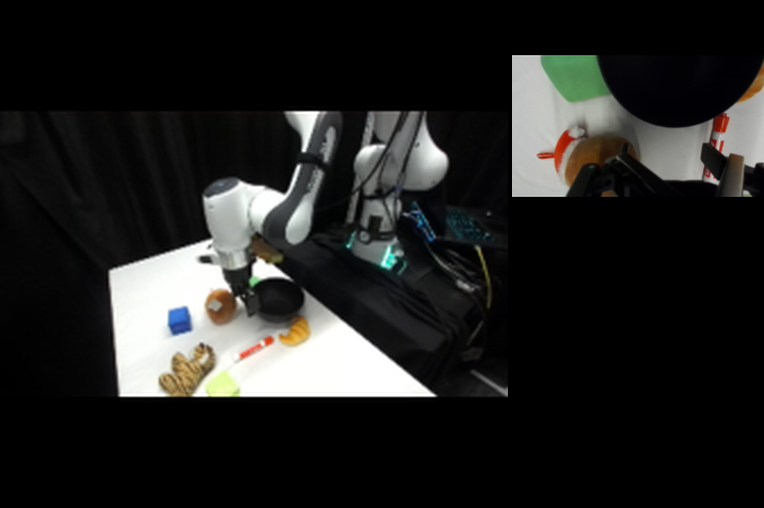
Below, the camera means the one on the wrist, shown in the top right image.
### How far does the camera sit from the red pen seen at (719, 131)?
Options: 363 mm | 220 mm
220 mm

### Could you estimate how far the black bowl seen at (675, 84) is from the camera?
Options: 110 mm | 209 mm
209 mm

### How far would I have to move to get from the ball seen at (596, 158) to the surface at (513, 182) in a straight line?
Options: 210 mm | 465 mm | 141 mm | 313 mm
210 mm

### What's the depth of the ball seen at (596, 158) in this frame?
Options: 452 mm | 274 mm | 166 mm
166 mm

